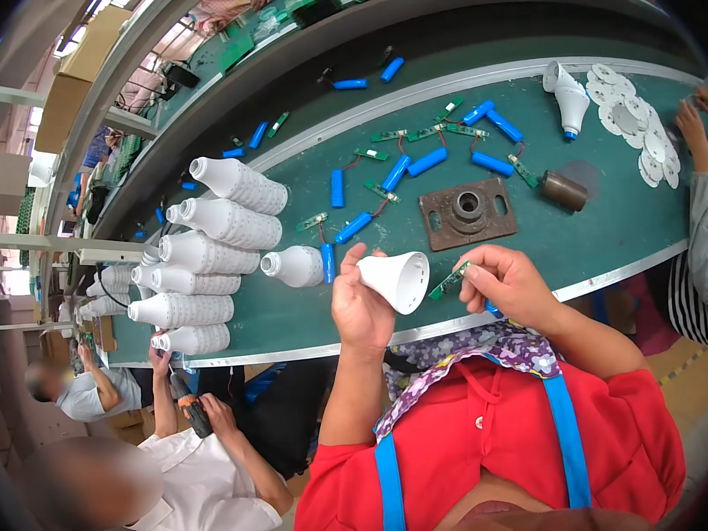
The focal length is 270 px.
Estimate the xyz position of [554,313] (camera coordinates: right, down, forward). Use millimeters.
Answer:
(198, 44, 212)

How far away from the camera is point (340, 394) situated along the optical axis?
306 millimetres

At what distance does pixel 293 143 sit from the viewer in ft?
1.60

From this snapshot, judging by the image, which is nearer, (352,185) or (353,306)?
(353,306)

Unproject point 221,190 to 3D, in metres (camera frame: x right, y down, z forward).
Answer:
(-0.196, -0.114, 0.362)

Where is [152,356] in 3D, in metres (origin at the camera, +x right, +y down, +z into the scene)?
(-0.562, 0.249, 0.574)

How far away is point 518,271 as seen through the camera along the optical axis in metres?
0.23

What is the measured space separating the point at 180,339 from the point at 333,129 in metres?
0.49

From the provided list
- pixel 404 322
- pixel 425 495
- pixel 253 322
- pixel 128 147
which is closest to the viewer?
pixel 425 495

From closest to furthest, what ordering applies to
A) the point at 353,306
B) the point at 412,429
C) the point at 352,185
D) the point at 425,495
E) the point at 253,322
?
the point at 425,495
the point at 412,429
the point at 353,306
the point at 352,185
the point at 253,322

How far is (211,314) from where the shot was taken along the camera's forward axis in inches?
18.67

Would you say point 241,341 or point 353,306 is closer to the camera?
point 353,306

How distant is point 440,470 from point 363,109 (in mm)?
535

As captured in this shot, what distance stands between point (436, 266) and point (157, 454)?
2.724 ft

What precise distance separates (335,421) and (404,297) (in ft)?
0.59

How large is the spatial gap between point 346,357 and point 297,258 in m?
0.17

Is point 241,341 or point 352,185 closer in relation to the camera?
point 352,185

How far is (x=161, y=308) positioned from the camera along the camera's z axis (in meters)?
0.37

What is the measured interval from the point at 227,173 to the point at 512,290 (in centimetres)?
38.8

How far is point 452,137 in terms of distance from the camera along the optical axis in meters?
0.38

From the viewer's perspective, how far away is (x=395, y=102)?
42.1cm

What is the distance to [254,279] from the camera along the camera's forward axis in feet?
1.69

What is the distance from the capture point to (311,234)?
0.47 meters
